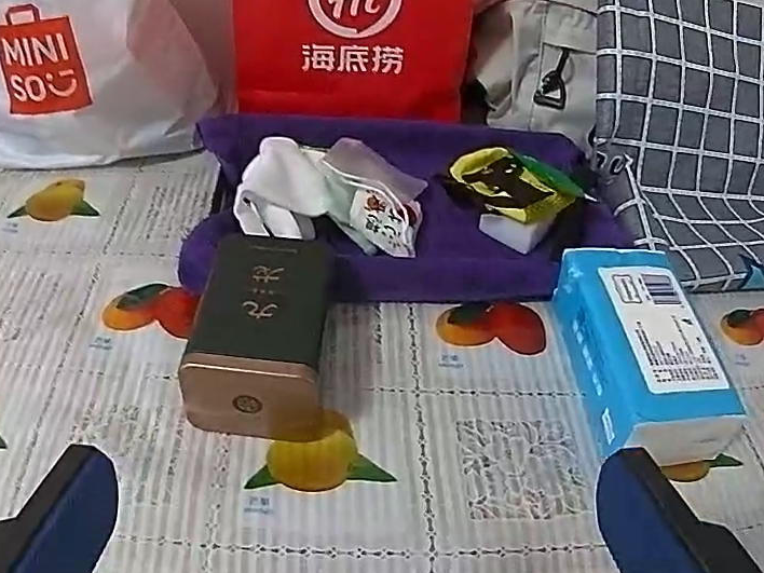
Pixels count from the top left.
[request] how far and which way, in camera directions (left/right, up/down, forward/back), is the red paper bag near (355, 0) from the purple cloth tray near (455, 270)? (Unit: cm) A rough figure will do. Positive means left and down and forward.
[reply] [7, -25, 9]
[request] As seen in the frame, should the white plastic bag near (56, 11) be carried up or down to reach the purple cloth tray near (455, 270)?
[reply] down
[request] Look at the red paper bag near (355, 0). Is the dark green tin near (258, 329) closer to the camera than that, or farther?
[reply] closer
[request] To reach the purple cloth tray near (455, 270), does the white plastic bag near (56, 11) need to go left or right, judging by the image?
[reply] right
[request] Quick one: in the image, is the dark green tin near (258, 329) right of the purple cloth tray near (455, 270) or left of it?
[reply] left
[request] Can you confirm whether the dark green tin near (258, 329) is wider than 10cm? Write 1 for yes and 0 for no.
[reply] 0
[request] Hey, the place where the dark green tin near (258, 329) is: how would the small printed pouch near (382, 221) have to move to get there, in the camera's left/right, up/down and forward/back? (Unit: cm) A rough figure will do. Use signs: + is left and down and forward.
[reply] [8, 7, -14]
